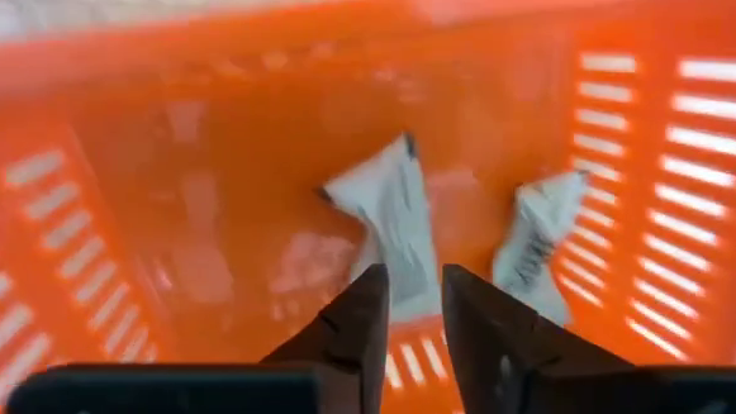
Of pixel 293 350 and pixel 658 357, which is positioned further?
pixel 658 357

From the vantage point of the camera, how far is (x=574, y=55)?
112 mm

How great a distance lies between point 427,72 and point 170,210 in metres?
0.077

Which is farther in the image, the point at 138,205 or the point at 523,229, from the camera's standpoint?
the point at 523,229

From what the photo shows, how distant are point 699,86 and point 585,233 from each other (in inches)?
2.00

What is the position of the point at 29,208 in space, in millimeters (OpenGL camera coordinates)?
(-70, 0, -85)

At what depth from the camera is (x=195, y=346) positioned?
12.6cm

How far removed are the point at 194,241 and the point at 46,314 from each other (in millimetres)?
36

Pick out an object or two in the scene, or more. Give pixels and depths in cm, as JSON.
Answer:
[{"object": "slotted tray walls", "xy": [156, 170], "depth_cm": 10.2}, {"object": "sachet", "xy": [390, 220], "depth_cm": 11.4}]

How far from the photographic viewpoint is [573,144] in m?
0.122

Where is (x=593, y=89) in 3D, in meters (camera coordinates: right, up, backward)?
(0.062, 0.032, -0.111)

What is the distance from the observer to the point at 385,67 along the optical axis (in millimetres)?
104

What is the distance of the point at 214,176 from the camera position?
0.106 meters

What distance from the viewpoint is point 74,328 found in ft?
0.304

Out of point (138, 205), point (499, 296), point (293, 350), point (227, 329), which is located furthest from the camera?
point (227, 329)

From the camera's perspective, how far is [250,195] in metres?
0.110

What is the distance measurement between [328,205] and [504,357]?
0.065 metres

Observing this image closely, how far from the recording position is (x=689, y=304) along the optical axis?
0.322 ft
